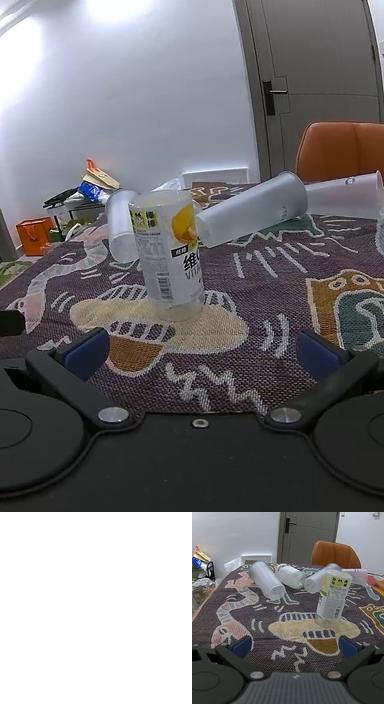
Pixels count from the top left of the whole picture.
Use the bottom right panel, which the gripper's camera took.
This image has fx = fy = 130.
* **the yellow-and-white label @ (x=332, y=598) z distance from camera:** 25.4 cm.
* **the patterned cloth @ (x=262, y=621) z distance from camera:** 29.9 cm.
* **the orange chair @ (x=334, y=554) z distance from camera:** 97.0 cm.
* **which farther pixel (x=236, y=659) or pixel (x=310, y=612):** Pixel (x=310, y=612).
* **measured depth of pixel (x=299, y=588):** 45.7 cm.
